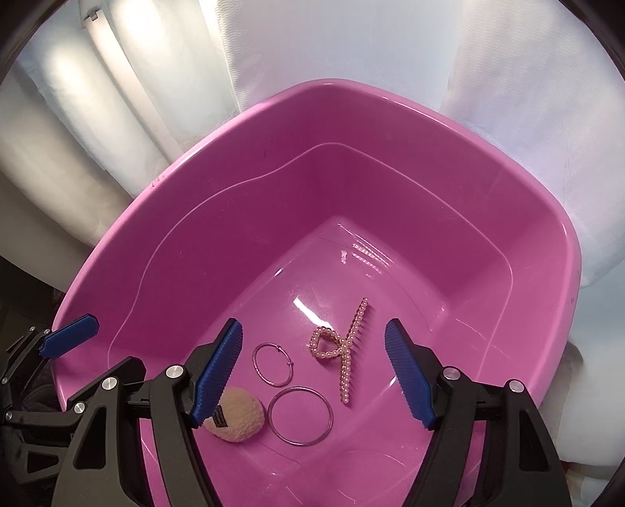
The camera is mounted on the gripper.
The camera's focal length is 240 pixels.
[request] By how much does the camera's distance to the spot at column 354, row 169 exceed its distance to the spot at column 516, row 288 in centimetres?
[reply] 10.1
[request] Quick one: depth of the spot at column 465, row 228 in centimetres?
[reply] 17.2
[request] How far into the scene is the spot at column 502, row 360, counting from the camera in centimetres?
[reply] 9.6
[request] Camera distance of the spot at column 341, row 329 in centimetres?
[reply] 26.3
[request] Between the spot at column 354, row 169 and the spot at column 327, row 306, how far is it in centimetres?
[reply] 15.4
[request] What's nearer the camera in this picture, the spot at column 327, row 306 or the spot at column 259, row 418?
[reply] spot at column 259, row 418
